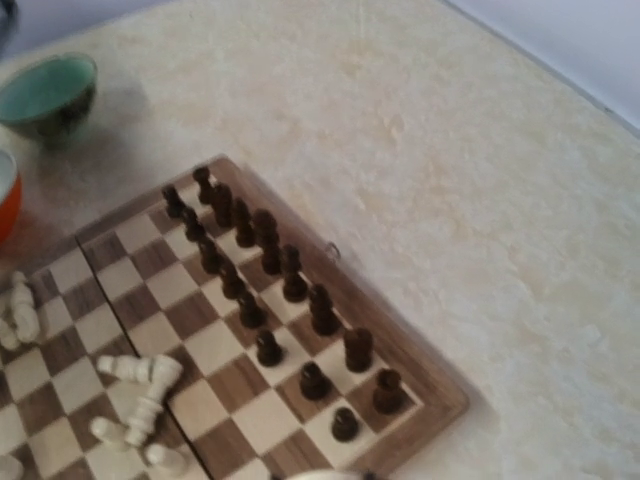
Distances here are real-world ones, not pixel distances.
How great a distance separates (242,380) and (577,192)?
31.6 centimetres

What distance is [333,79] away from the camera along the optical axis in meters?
0.540

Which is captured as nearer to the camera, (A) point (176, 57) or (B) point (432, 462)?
(B) point (432, 462)

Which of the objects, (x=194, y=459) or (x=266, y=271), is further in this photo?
(x=266, y=271)

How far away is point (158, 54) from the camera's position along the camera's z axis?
0.615 metres

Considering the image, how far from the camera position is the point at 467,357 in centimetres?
32.5

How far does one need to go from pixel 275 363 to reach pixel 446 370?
0.365 feet

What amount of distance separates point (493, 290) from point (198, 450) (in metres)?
0.227

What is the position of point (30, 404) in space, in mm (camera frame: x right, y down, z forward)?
(-185, 107, 297)

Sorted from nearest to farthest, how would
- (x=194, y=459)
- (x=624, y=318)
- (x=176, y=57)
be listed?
(x=194, y=459)
(x=624, y=318)
(x=176, y=57)

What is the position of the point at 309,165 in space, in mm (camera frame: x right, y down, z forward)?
(-5, -67, 454)

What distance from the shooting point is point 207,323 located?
329 mm

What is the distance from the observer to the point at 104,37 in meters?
0.670

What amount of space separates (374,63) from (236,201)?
30.0 cm

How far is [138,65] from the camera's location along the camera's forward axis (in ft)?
1.975

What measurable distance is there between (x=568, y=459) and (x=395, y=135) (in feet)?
1.027

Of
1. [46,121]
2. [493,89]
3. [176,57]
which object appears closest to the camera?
[46,121]

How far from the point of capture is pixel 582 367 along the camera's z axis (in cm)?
31.1

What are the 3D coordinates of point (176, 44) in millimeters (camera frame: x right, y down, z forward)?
(-181, -255, 628)

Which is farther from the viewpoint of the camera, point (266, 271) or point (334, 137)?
point (334, 137)

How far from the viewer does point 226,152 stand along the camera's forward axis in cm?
47.6

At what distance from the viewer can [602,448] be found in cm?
27.6

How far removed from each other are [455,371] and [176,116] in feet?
1.246
